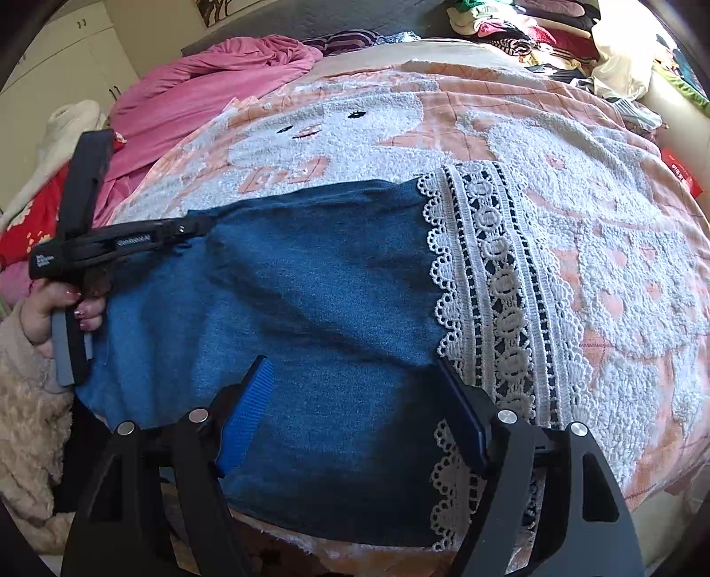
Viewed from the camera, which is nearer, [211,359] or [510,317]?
[510,317]

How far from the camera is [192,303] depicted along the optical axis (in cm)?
17.3

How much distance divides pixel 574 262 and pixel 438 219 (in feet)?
0.298

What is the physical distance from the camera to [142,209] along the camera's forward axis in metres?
0.368

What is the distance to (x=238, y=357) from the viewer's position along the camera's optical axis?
0.471 ft

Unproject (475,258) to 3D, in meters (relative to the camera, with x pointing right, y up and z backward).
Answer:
(0.061, 0.017, -0.125)

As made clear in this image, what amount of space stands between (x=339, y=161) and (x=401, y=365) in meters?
0.214

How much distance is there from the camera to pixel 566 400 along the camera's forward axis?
74 millimetres

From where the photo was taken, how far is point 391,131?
0.268 m

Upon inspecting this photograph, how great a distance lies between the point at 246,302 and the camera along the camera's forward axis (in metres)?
0.161

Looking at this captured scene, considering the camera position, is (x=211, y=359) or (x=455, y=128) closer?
(x=211, y=359)

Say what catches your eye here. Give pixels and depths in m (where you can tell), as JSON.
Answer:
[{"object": "pink quilt", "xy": [213, 76]}, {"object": "pants", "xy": [310, 288], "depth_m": 0.151}, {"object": "white lace hem band", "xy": [496, 284]}]

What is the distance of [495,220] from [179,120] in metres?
0.829

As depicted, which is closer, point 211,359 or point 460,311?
point 460,311

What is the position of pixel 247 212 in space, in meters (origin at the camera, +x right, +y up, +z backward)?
(-0.085, 0.064, -0.202)

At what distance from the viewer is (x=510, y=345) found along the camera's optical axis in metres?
0.098

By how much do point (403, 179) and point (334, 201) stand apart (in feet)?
0.214

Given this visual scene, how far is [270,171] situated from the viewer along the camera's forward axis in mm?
277
